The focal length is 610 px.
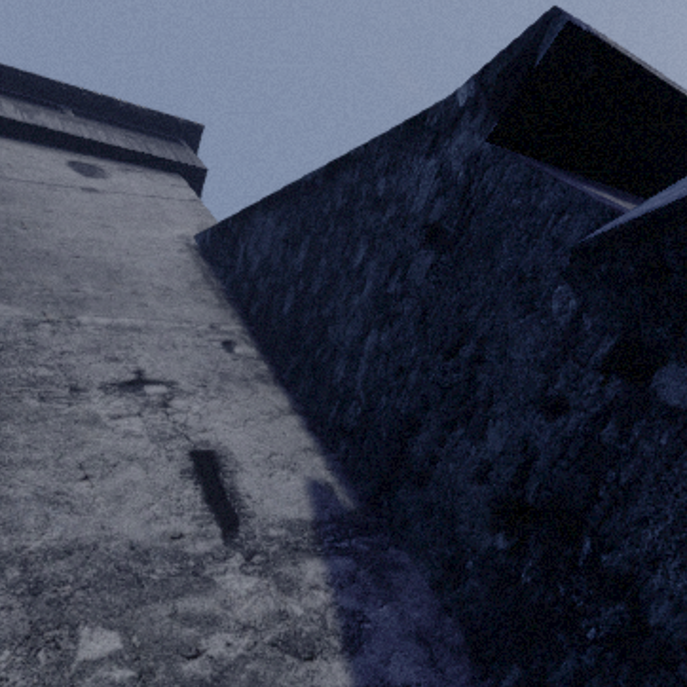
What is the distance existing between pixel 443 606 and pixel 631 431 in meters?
1.65

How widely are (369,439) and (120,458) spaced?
164 cm

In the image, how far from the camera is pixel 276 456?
4303 millimetres

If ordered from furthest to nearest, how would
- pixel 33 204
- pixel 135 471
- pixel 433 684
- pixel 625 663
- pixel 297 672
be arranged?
pixel 33 204, pixel 135 471, pixel 433 684, pixel 297 672, pixel 625 663

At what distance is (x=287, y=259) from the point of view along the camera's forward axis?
5399 mm

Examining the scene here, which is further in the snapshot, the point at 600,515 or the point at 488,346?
the point at 488,346

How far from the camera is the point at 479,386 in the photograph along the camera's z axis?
344 centimetres

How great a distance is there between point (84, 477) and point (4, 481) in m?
0.40

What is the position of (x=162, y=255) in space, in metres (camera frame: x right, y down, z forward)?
(-1.96, -0.95, 6.65)

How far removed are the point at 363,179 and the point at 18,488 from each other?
9.80 ft

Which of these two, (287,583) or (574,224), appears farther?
(287,583)

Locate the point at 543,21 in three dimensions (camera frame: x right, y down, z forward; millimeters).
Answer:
(1048, -1674, 3190)

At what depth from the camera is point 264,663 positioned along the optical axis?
9.49ft

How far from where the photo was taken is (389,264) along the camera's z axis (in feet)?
13.7

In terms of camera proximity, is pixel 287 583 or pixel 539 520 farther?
pixel 287 583

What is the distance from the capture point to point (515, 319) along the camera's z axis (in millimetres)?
3242

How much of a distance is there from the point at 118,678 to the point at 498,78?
3554 millimetres

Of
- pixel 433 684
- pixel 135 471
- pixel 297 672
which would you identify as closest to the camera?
pixel 297 672

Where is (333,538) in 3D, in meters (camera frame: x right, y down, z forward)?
(-0.06, 1.23, 3.79)

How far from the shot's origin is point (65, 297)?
5192 millimetres

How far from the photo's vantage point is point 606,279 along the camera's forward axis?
8.63ft

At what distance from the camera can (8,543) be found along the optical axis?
299cm

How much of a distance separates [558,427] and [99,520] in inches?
97.3
